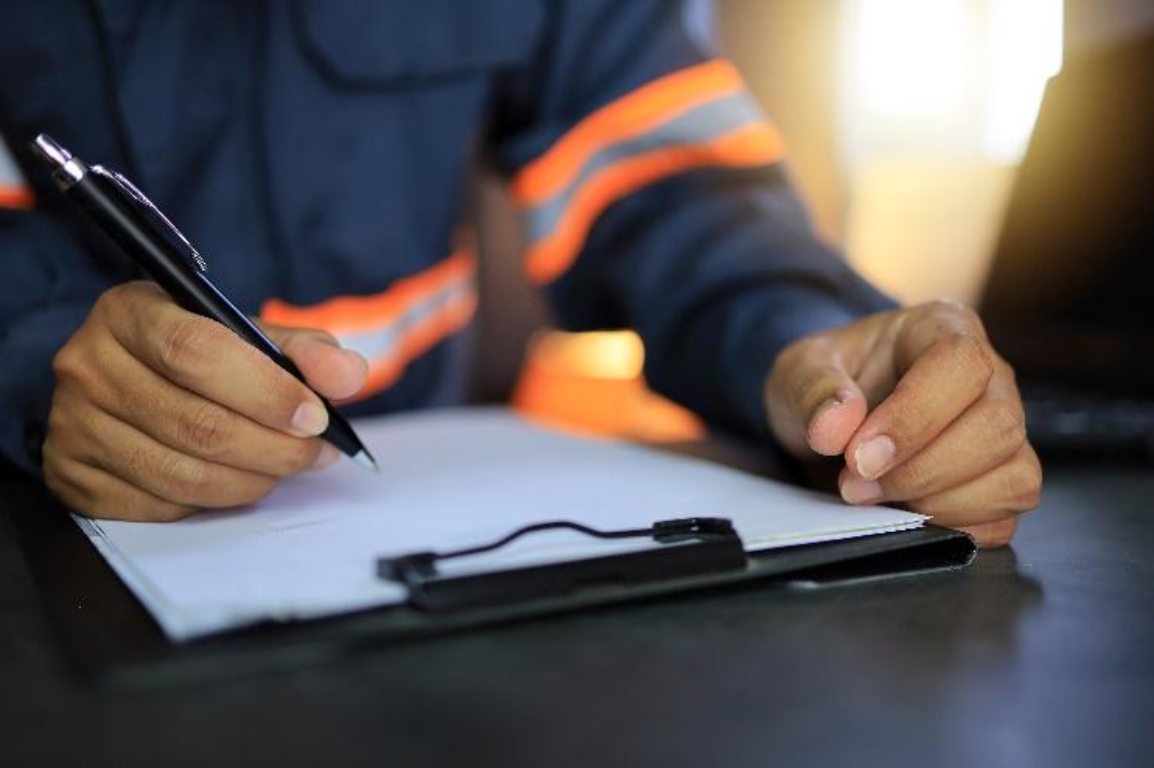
The white paper near (444, 515) is how far from the camera in centimeters? Number only. 45.6
Which one is closer to the lens, the pen clip near (153, 215) or the clipboard metal clip near (576, 574), in this image? clipboard metal clip
Find the real distance, not the image one, between the clipboard metal clip near (576, 574) and the black pen near (171, 265). I need it in centimeters. Number only. 15.1
how long is the pen clip near (153, 215) actually, not in the image
I need it in centimeters. Number only. 4.4
Along whichever side is longest, how long is the black pen near (171, 265) in centimeters? Number only. 13.2
What is the length of the clipboard metal clip near (576, 574) at its widest or tallest, whichever is longer in centimeters? Number only. 9.0
What distance is there between the pen clip near (153, 215) and the white paper near (444, 515) in centimeters? Number only. 12.1
